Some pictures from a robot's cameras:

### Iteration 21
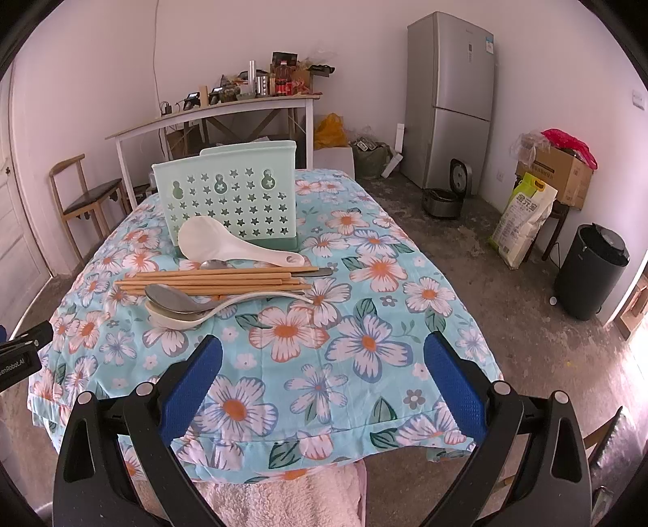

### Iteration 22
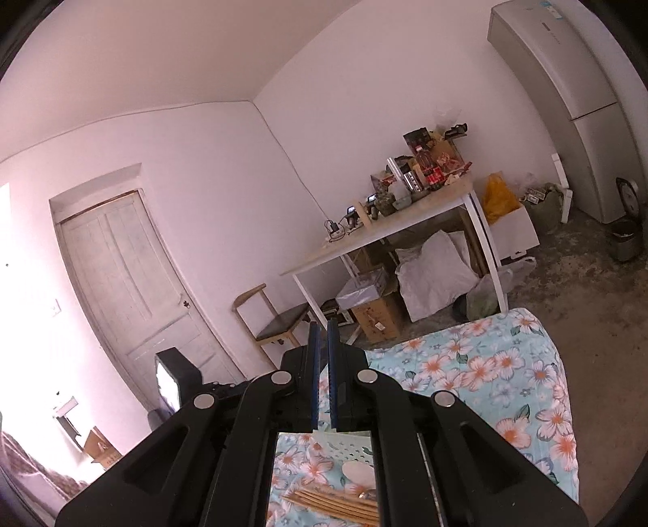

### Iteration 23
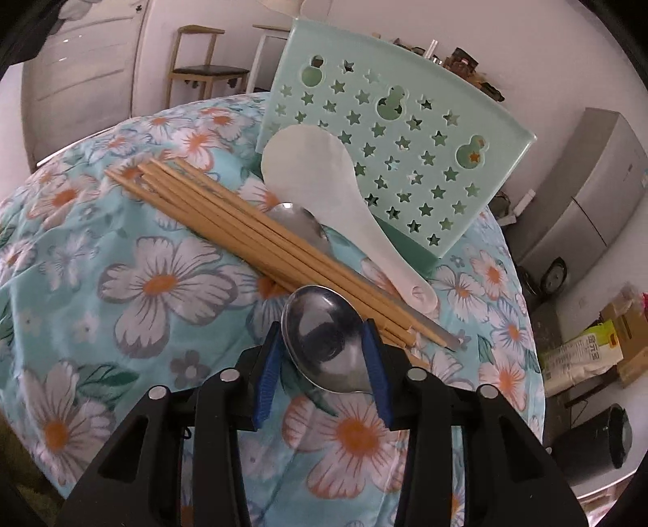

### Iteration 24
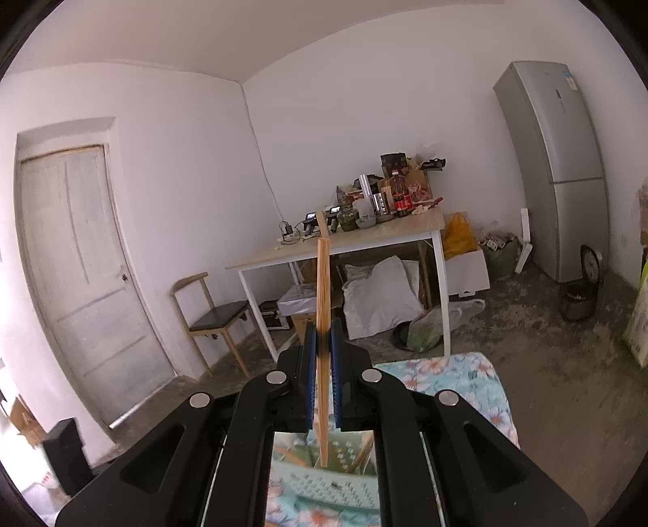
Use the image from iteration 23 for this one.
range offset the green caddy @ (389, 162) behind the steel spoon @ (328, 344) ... 3.9 centimetres
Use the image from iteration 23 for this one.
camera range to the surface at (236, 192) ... 17.4 centimetres
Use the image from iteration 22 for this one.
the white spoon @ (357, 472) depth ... 28.0 centimetres
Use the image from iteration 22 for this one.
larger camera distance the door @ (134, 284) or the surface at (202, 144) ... the surface at (202, 144)
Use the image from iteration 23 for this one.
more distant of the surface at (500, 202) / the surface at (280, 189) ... the surface at (500, 202)
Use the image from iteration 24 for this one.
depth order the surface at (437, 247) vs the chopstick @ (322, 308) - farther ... the surface at (437, 247)
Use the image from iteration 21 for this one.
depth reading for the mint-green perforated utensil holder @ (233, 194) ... 28.9 centimetres
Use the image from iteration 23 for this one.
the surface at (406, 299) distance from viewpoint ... 16.8 centimetres
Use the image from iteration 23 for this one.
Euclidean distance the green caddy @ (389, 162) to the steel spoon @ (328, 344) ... 12.7 centimetres
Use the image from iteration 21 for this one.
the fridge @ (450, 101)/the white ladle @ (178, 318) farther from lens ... the fridge
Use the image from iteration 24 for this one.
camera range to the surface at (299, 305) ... 155.5 centimetres
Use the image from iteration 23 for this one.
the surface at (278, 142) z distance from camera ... 17.2 centimetres
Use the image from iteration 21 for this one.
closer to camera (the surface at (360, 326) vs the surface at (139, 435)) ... the surface at (139, 435)
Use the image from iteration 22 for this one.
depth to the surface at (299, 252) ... 251.7 centimetres
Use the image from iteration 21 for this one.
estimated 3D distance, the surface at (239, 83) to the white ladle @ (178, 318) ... 208.8 centimetres
